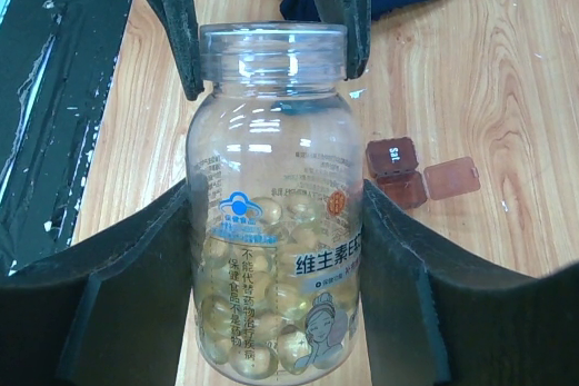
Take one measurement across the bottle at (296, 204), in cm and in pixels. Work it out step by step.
Physical size ≈ 4.5 cm
Endpoints: (191, 204), (360, 204)
Size in the image = 360 - 191 = 169 px
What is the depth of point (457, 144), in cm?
38.4
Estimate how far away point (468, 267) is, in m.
0.075
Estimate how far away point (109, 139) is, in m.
0.371
